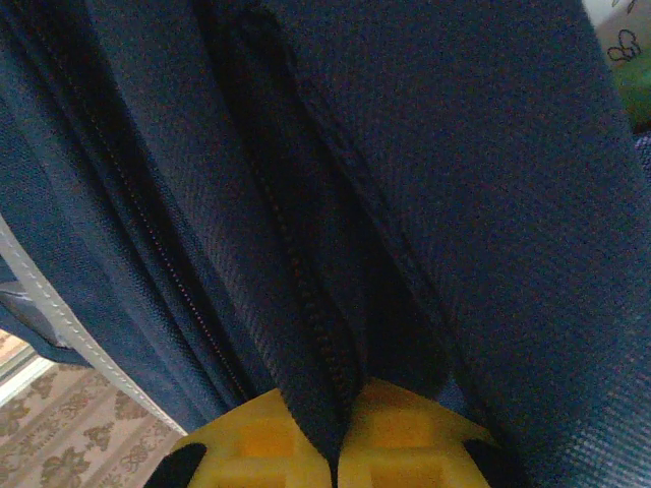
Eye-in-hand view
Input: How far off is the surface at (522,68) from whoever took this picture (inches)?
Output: 2.1 inches.
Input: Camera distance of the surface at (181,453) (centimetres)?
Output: 6.0 centimetres.
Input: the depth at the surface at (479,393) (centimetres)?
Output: 6.3 centimetres.
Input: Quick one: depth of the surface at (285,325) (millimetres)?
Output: 63 millimetres.
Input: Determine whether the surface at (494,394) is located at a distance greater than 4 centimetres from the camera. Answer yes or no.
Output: Yes.
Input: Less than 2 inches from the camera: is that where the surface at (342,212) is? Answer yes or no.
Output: No.
